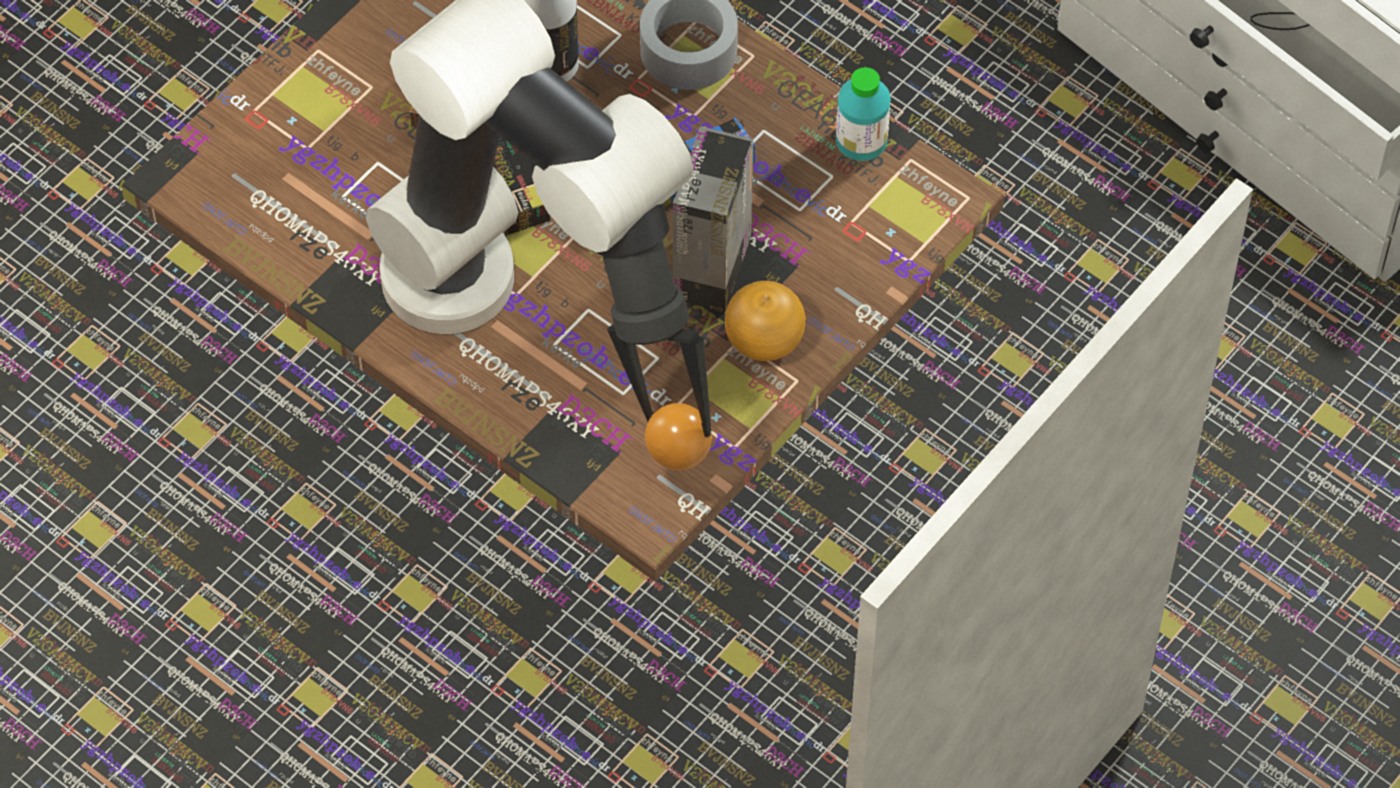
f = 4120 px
Query: Could you estimate how far the bottle seen at [863, 116] is from the camera? A rough figure will do. Answer in a sentence.
Result: From where the picture was taken, the bottle seen at [863, 116] is about 4.4 metres away.
Query: Is distance camera to point [474, 314] smaller than 8 metres?
Result: Yes.
Query: Camera distance of the box seen at [713, 218]? A rough figure will do. Answer in a sentence.
Result: Looking through the camera, the box seen at [713, 218] is about 4.2 metres away.
Query: does point [804, 718] sit closer to the lens than point [677, 414] does
Result: No.
Query: Can you tell how far point [441, 240] is from the camera? A rough figure will do. Answer in a sentence.
Result: The camera is separated from point [441, 240] by 4.2 metres.
